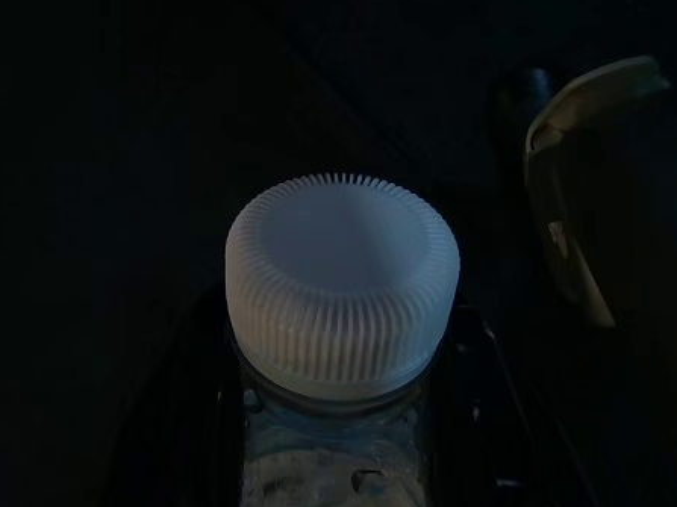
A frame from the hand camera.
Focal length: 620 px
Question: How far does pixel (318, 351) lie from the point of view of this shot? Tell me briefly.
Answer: 6.9 cm from the camera.

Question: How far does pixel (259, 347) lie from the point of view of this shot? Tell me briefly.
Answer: 7.2 cm from the camera.

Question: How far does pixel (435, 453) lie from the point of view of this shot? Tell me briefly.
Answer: 7.9 cm from the camera.

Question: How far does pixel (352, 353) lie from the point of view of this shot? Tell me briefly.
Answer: 6.9 cm from the camera.

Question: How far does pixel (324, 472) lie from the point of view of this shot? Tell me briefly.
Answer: 8.0 cm from the camera.

